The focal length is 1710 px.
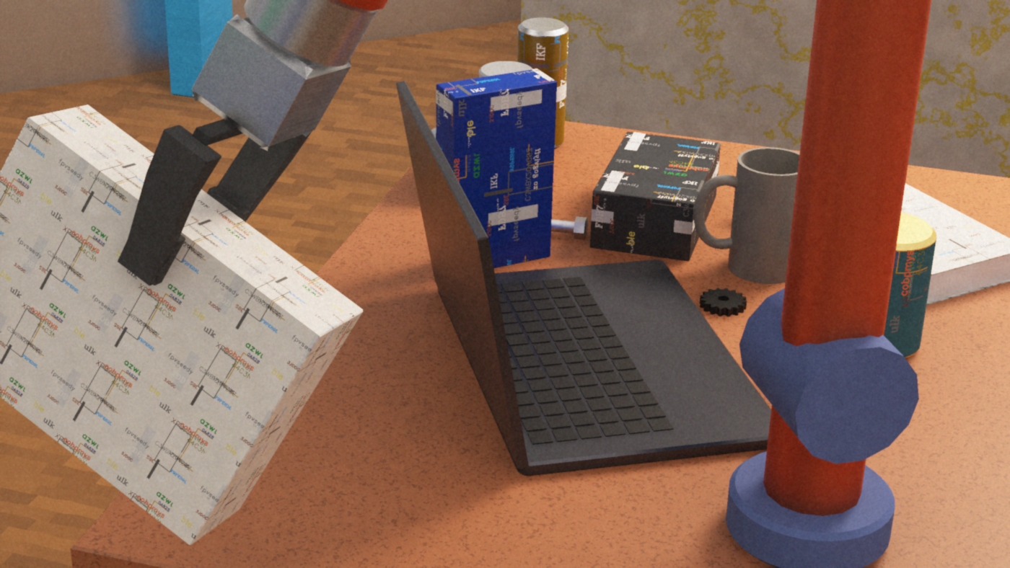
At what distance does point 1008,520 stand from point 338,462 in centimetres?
48.9

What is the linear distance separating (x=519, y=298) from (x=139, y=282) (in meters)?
0.568

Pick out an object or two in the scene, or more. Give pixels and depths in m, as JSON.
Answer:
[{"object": "box", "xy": [653, 195], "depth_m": 1.580}]

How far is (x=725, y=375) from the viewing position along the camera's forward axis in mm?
1379

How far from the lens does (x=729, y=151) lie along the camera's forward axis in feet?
6.025

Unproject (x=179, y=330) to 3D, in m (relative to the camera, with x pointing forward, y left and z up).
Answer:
(0.964, 0.184, -0.026)

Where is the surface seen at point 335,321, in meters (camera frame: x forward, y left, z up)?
(0.962, 0.095, -0.021)

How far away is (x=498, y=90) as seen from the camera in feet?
4.894

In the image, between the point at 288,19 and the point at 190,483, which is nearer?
the point at 288,19

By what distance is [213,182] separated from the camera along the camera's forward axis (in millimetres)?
3609

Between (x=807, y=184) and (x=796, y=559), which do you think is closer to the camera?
(x=807, y=184)

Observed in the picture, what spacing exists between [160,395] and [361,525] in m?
0.267

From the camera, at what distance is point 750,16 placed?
2080 millimetres

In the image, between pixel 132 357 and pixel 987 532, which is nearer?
pixel 132 357

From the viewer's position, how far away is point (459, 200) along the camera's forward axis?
1.218m

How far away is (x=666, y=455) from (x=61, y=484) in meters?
1.533

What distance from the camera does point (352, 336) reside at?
1448 mm

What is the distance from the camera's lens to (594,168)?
5.862ft
